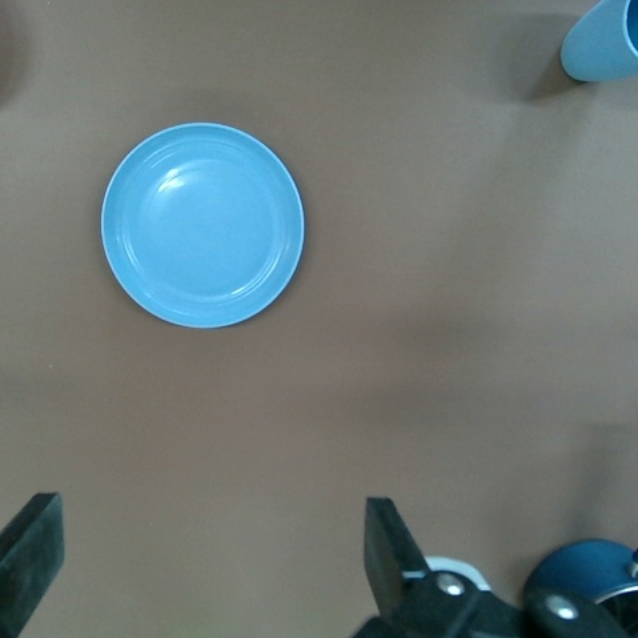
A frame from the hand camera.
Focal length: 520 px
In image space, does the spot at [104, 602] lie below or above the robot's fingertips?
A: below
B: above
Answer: A
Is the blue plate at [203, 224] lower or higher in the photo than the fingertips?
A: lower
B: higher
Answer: B
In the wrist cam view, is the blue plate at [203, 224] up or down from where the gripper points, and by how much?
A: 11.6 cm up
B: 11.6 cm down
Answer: A
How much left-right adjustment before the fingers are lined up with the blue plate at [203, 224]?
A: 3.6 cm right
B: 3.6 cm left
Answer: B
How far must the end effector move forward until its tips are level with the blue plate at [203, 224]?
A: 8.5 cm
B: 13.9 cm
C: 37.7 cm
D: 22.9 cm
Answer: C
